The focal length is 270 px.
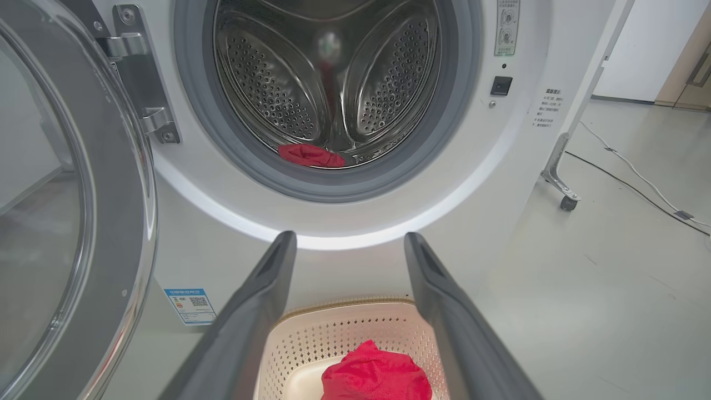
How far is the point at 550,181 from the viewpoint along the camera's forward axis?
1003mm

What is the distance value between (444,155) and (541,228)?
0.683m

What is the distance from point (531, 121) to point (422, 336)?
34.3 centimetres

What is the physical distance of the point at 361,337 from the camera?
0.453 meters

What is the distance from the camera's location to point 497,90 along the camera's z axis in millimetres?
304

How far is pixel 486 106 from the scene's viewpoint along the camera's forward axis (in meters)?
0.314

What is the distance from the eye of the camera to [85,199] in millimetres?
189

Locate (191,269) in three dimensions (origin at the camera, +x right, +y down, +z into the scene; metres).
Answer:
(-0.248, 0.111, 0.399)

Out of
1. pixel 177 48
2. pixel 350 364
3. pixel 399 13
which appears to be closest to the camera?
pixel 177 48

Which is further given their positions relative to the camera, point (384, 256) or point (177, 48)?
point (384, 256)

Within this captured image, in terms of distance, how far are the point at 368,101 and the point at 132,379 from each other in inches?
26.73

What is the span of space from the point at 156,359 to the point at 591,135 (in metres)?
2.175

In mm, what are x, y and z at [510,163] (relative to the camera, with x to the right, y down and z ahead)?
(195, -41, 341)

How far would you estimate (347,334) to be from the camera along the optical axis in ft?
1.454

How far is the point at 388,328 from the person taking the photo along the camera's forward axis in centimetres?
44.7

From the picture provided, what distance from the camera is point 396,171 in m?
0.353

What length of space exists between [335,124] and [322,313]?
1.420ft

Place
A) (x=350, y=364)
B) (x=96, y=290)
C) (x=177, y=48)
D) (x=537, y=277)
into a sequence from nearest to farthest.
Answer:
1. (x=96, y=290)
2. (x=177, y=48)
3. (x=350, y=364)
4. (x=537, y=277)

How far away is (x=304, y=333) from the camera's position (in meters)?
0.416

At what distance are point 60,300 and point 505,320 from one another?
0.671 m

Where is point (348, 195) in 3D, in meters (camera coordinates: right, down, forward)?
(-0.012, 0.000, 0.368)

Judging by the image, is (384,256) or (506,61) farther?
(384,256)
